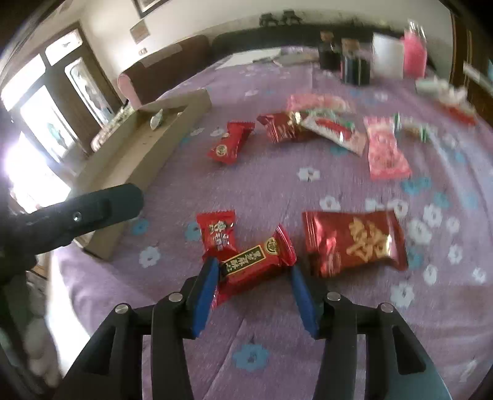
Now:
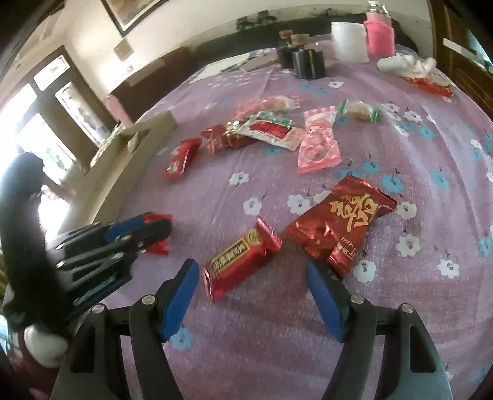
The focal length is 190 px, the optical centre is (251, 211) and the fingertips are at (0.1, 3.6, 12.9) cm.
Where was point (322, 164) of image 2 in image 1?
[394, 174]
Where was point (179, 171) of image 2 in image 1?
[230, 156]
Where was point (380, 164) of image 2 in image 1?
[432, 181]
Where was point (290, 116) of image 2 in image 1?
[348, 120]
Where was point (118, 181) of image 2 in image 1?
[145, 159]
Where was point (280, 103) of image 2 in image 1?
[338, 104]
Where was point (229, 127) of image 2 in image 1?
[292, 118]
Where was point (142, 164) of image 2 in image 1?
[173, 143]
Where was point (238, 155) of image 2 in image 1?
[302, 149]
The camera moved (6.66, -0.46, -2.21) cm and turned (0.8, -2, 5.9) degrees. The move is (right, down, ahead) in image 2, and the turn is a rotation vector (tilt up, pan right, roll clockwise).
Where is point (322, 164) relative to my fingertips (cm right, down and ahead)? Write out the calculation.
Same point in image 1: (394, 174)
Lens distortion: too large to triangulate
Estimated depth ≈ 14.8 cm
Right of the camera ≈ 6.0 cm
Down from the camera ≈ -4.0 cm
From the fingertips = (right, down, depth) - fingertips = (6.0, -4.0, 14.8) - (0.1, 3.6, 12.9) = (5.9, -7.6, 1.9) cm
Would the fingertips close on that exact spot? no
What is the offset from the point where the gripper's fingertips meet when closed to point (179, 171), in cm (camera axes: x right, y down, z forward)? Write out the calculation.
Same point in image 1: (230, 156)
Lens distortion: too large to triangulate
Estimated depth ≈ 21.1 cm
Right of the camera ≈ -8.6 cm
Down from the camera ≈ -4.8 cm
From the fingertips = (right, down, depth) - fingertips = (-8.6, -4.8, 21.1) - (0.1, 3.6, 12.9) = (-8.7, -8.4, 8.2) cm
Would the fingertips close on that exact spot? no
